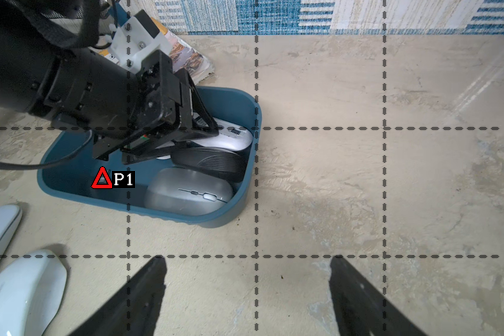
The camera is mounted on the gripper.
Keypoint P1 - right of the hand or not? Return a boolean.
false

